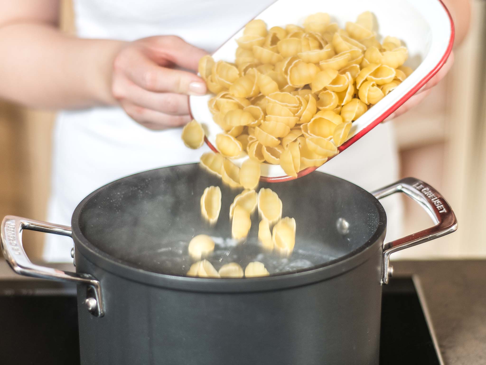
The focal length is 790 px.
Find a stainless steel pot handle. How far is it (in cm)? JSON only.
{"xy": [429, 207], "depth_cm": 67.9}
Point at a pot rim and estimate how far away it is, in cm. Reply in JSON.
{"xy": [226, 283], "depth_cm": 55.1}
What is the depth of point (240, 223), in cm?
72.7
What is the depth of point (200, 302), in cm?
56.0
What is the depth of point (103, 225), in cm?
69.9
